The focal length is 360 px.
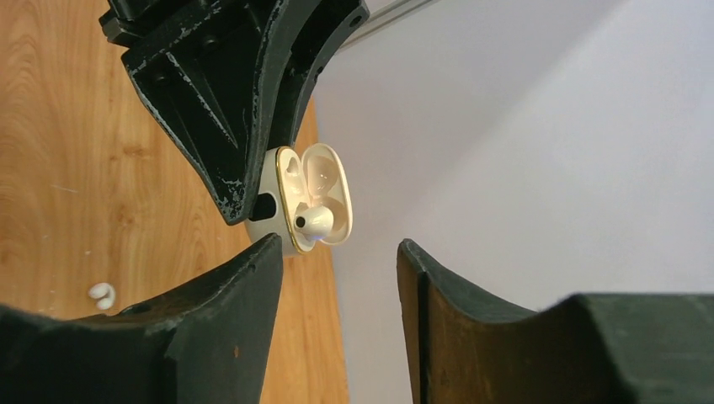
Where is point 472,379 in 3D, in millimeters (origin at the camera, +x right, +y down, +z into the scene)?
(20, 30, 61)

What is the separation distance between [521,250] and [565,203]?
10.3cm

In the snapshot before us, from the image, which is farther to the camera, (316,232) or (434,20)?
(434,20)

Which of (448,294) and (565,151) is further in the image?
(565,151)

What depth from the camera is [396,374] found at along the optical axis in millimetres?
669

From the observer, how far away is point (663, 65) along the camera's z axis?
552mm

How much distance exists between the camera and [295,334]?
0.620m

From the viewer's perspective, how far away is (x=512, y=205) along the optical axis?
0.624 metres

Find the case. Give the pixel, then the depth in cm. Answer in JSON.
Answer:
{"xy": [283, 206], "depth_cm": 16.5}

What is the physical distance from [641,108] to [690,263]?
0.238 meters

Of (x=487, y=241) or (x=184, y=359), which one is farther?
(x=487, y=241)

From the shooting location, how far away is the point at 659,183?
20.80 inches

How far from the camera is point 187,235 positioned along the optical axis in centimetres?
48.8

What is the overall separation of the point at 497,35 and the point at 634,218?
404mm

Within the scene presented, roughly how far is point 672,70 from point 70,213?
32.64 inches

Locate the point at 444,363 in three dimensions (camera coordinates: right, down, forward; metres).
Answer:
(0.019, 0.034, 0.075)

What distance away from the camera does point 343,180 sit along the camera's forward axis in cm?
18.3

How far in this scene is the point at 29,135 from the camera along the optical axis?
0.363 meters
